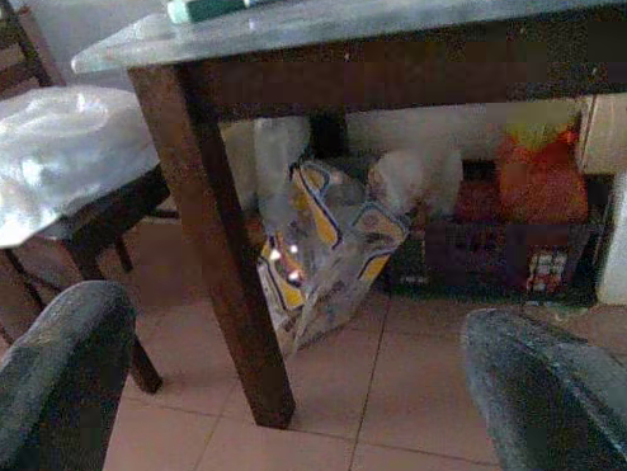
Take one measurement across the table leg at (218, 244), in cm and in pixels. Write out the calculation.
True size ≈ 7.0 cm
Endpoints: (197, 252), (246, 235)
Size in pixels = sqrt((246 - 197)^2 + (252 - 235)^2) = 52 px
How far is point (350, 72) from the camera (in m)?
0.483
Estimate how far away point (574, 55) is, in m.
0.418
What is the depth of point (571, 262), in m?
0.996
